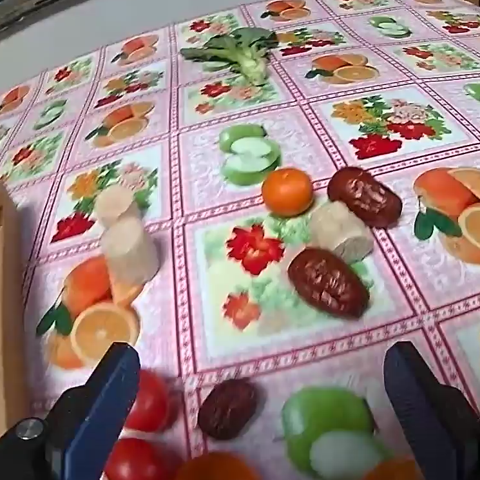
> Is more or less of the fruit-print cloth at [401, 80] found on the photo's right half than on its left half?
more
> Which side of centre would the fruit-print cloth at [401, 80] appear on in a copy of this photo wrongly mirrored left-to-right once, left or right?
left
